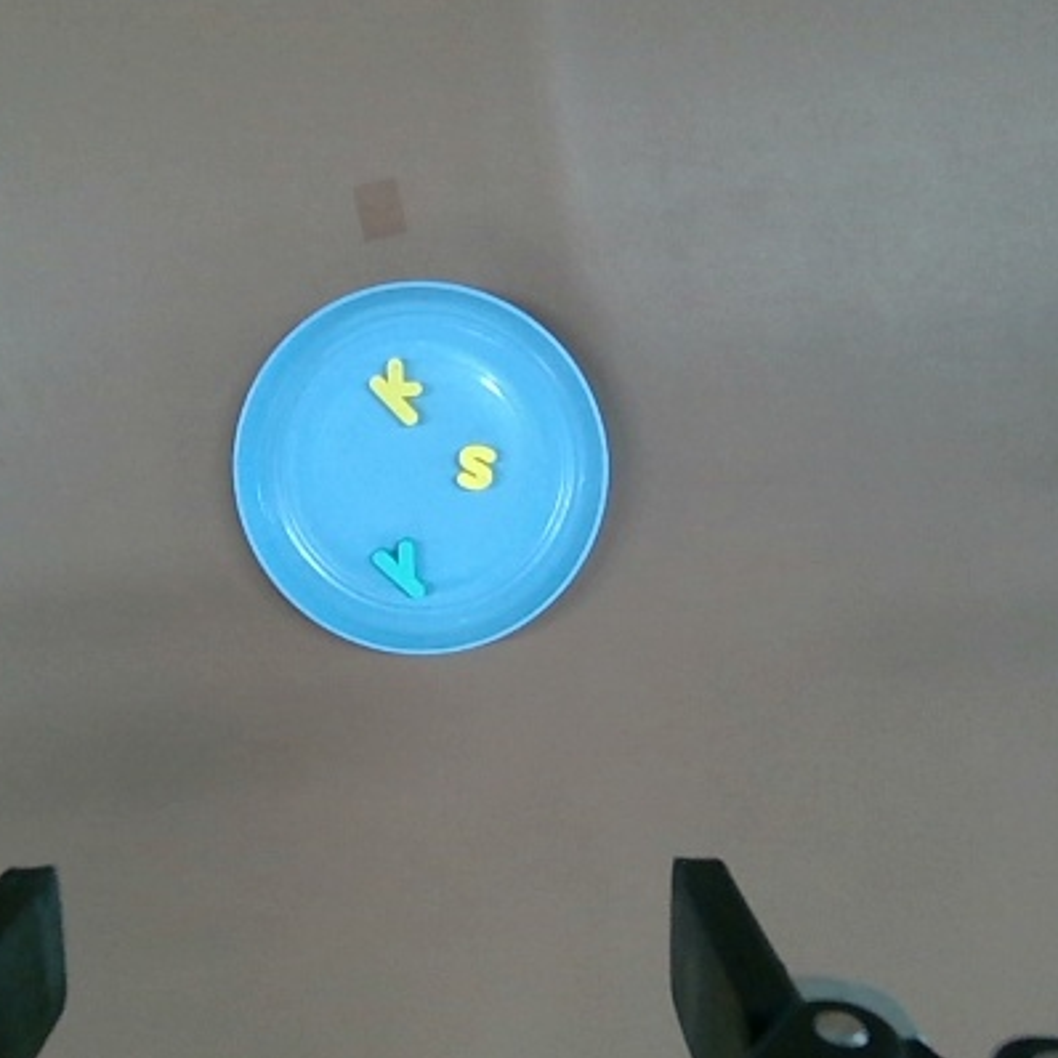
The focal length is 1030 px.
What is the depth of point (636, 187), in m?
0.546
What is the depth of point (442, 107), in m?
0.544
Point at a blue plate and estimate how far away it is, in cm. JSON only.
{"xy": [309, 485], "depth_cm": 56.2}
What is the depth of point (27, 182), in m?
0.554
